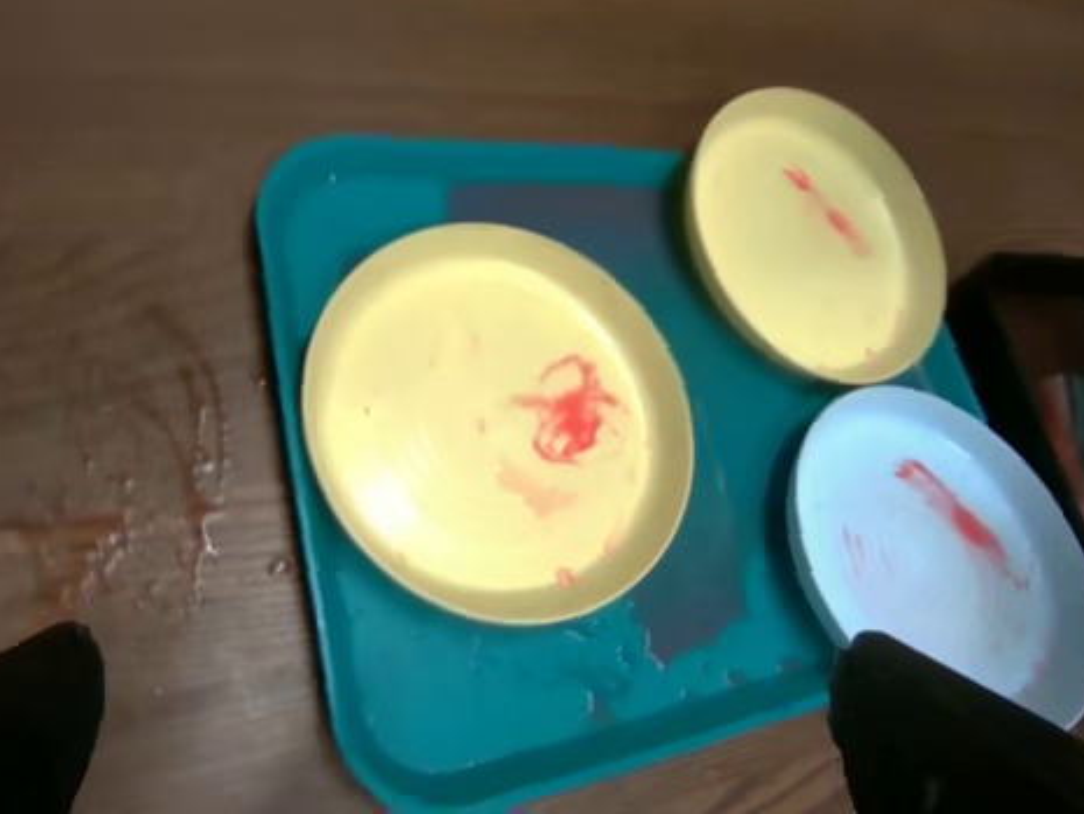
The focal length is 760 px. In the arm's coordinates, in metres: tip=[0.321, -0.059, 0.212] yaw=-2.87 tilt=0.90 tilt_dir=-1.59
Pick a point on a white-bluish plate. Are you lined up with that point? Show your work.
White-bluish plate: pixel (928, 532)
Where the gripper would land if lowered straight down: (270, 692)
Gap right in the image: about 0.340 m
Gap up in the image: about 0.086 m
Image right, in the arm's axes = (cos(yaw), sin(yaw)) = (cos(-2.87), sin(-2.87)) = (-0.963, -0.268)
Image up, in the arm's axes = (-sin(yaw), cos(yaw)) = (0.268, -0.963)
Move = gap right * image right + gap up * image up = 0.340 * (-0.963, -0.268) + 0.086 * (0.268, -0.963) = (-0.304, -0.174) m
New position = tip + move = (0.321, -0.059) + (-0.304, -0.174) = (0.017, -0.233) m
Distance to move = sqrt((-0.304)^2 + (-0.174)^2) = 0.350 m
Lined up (within 0.02 m)? 0.350 >= 0.02, so no
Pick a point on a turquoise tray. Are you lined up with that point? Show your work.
Turquoise tray: pixel (490, 717)
Where the gripper would land if lowered straight down: (270, 692)
Gap right in the image: about 0.089 m
Gap up in the image: about -0.008 m
Image right, in the arm's axes = (cos(yaw), sin(yaw)) = (cos(-2.87), sin(-2.87)) = (-0.963, -0.268)
Image up, in the arm's axes = (-sin(yaw), cos(yaw)) = (0.268, -0.963)
Move = gap right * image right + gap up * image up = 0.089 * (-0.963, -0.268) + (-0.008) * (0.268, -0.963) = (-0.088, -0.016) m
New position = tip + move = (0.321, -0.059) + (-0.088, -0.016) = (0.233, -0.075) m
Distance to move = sqrt((-0.088)^2 + (-0.016)^2) = 0.089 m
Lined up (within 0.02 m)? 0.089 >= 0.02, so no
